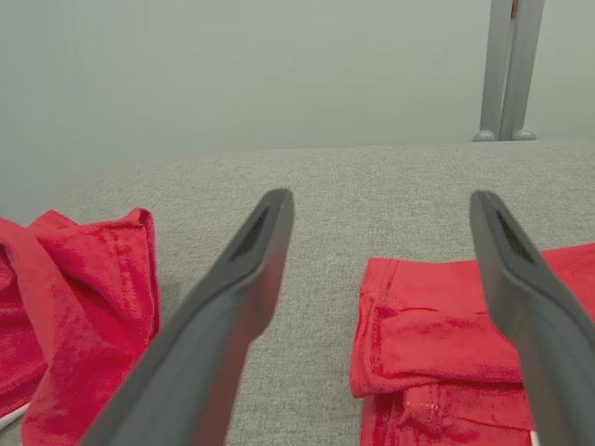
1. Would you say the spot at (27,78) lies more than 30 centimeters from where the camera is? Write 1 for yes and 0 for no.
1
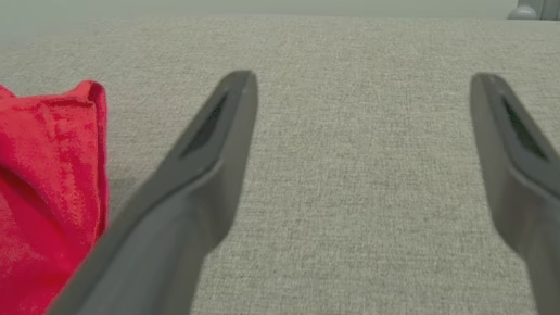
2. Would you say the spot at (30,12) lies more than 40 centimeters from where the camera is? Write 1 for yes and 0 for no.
1
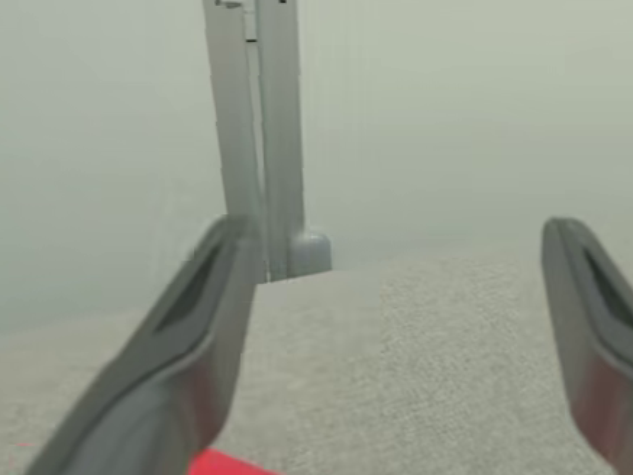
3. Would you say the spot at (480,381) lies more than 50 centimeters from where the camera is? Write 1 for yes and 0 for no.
0
